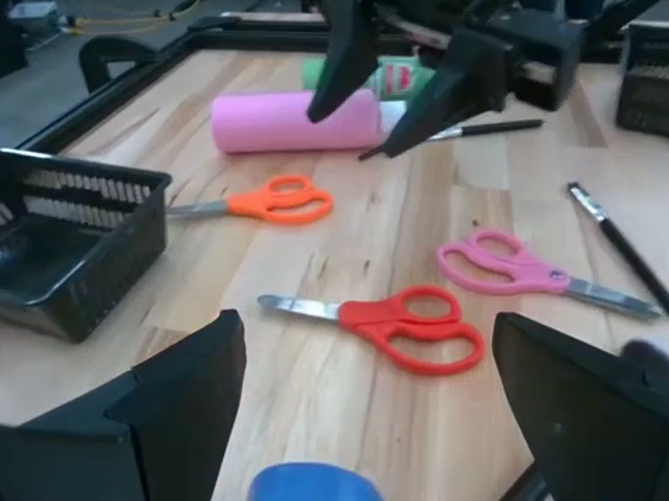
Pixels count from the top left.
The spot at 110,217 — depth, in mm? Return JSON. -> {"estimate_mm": 308}
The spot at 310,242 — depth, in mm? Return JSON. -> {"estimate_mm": 308}
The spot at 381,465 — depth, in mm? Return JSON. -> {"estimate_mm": 194}
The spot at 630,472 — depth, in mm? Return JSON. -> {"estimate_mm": 65}
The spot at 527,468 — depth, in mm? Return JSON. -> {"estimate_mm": 187}
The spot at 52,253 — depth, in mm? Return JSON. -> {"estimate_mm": 307}
